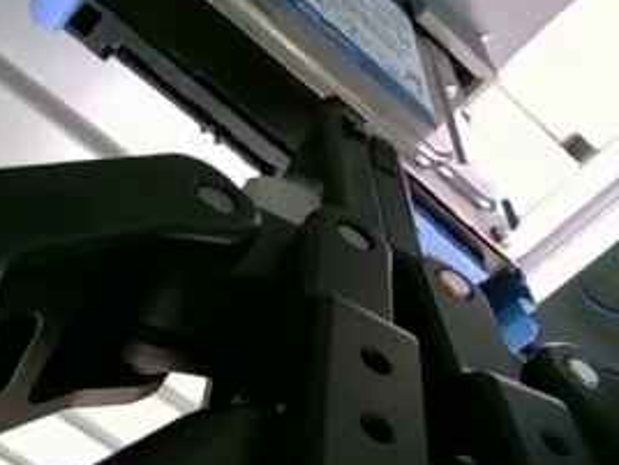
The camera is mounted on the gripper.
Q1. Tell me which of the spot at pixel (273,38) and the spot at pixel (555,26) sits nearer to the lens.
a: the spot at pixel (555,26)
b: the spot at pixel (273,38)
A1. b

Q2. How far away does the spot at pixel (12,387) sit from the point where this was shot?
a: 0.095 metres
b: 0.037 metres
c: 0.059 metres
d: 0.153 metres
A2. a

Q3. Depth of the spot at pixel (51,389) from the viewer?
a: 0.103 metres
b: 0.197 metres
c: 0.728 metres
d: 0.379 metres
A3. a

Q4. Camera-to-spot at pixel (456,260) range?
a: 0.180 metres
b: 0.085 metres
A4. a

Q5. What depth would a depth sensor at the camera report for the spot at pixel (35,72)?
a: 0.615 metres
b: 0.328 metres
c: 2.162 metres
d: 1.154 metres
A5. b

Q6. From this vantage point, how far off is the spot at pixel (17,255)?
a: 0.055 metres
b: 0.087 metres
c: 0.035 metres
A6. b

